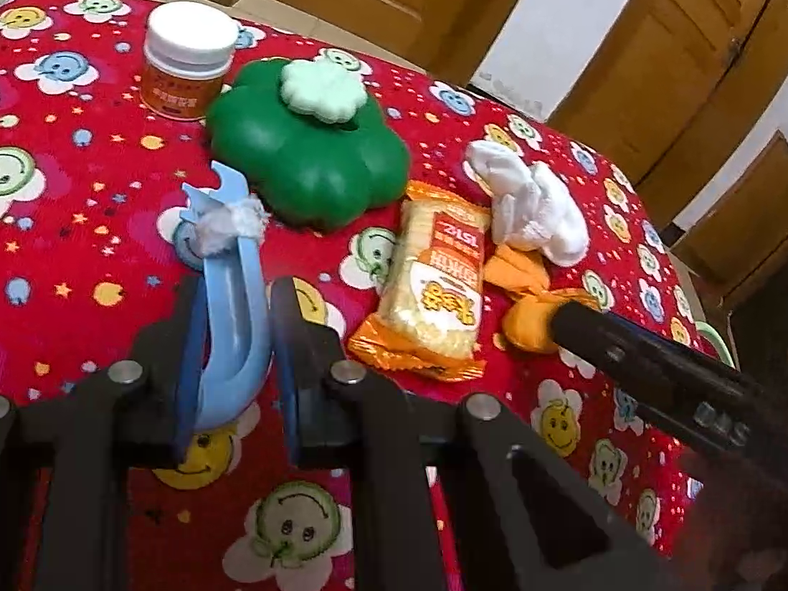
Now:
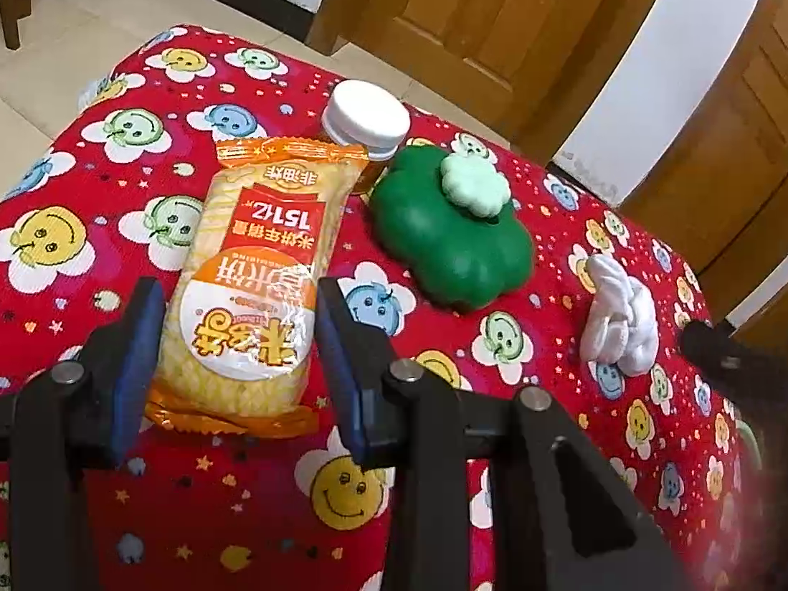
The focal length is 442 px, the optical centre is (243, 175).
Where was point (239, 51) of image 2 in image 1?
[81, 0]
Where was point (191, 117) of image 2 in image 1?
[20, 70]
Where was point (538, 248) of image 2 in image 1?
[421, 155]
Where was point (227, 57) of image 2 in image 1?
[67, 7]
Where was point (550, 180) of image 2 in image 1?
[438, 87]
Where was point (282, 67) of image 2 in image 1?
[125, 8]
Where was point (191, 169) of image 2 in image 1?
[16, 120]
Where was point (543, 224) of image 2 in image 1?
[429, 131]
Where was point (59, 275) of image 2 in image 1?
out of view
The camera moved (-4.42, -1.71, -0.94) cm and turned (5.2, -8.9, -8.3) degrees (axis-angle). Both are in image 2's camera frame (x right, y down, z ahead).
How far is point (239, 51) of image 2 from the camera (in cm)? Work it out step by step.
Same point in image 1: (81, 0)
Lens distortion: too large to triangulate
Depth by eye: about 28.3 cm
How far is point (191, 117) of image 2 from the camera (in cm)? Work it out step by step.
Same point in image 1: (20, 70)
Lens distortion: too large to triangulate
Depth by eye: about 22.2 cm
